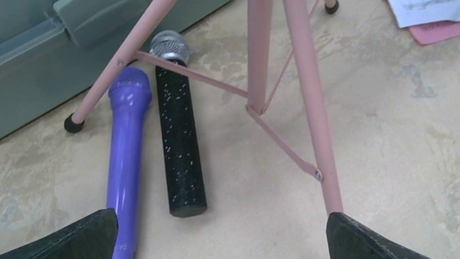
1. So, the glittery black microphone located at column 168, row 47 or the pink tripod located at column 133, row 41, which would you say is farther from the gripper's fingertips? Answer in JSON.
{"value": "glittery black microphone"}
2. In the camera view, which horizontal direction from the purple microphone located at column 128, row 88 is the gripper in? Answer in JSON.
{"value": "right"}
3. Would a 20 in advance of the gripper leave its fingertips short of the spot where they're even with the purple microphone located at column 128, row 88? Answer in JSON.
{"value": false}
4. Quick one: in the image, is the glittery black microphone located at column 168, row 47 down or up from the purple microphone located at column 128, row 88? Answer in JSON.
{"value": "up"}
